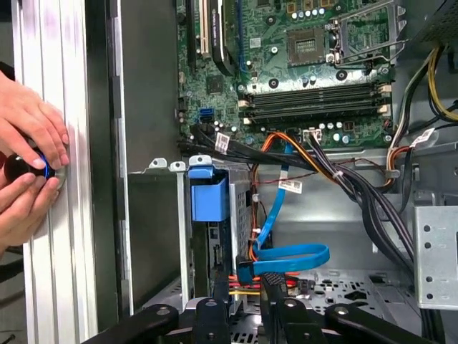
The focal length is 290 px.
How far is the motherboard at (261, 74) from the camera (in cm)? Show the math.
Physical size ≈ 24.7 cm
Endpoints: (179, 74), (393, 74)
Apparent size = 393 − 179 = 214 px
Depth = focal length × physical size ÷ apparent size = 290 × 24.7 ÷ 214 = 33.5 cm
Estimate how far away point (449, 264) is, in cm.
16.4
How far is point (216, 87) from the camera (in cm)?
35.0
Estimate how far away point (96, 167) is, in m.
0.211
